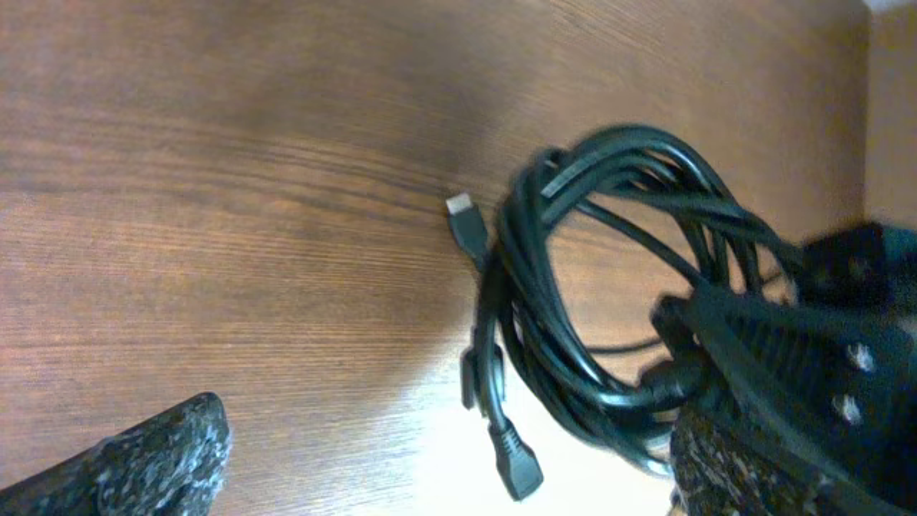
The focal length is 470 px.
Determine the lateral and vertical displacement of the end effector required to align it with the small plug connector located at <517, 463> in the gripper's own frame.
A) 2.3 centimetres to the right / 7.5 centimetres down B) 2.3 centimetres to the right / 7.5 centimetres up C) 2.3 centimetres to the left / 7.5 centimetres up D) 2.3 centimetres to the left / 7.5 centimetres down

A

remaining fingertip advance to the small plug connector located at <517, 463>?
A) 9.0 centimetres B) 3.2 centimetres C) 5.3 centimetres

C

